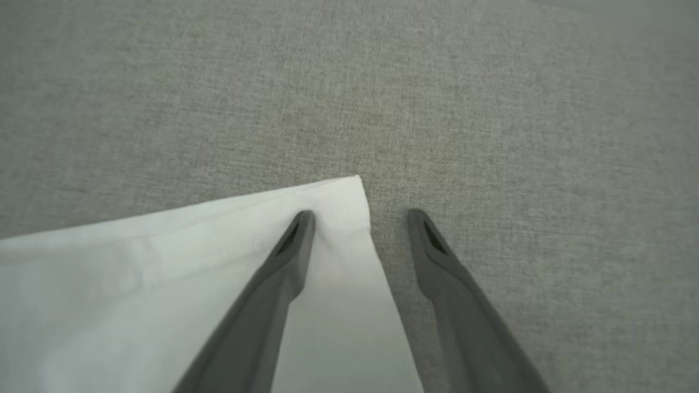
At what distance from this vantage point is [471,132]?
0.370ft

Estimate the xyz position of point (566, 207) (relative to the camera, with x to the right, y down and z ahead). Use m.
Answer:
(0.087, 0.005, 0.106)

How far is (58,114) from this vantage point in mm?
106

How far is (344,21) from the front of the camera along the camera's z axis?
0.393 feet

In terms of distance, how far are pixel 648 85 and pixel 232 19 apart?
0.19m

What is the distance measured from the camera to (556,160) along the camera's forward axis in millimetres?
110

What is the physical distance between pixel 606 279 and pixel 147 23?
220mm

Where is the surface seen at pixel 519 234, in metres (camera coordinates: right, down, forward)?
(0.067, 0.015, 0.105)

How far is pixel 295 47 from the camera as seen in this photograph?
0.12 metres

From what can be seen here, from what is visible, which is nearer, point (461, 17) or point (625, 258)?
point (625, 258)

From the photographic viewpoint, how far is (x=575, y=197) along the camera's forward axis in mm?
107

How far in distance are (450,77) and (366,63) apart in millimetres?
37

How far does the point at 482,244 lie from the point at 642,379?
81 mm

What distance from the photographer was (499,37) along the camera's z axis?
0.12 metres

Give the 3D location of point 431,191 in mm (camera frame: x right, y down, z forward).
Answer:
(33, -2, 108)

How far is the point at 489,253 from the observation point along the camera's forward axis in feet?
0.34

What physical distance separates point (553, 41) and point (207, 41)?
6.20 inches

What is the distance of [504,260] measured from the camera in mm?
103

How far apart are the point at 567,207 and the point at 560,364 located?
0.06 meters
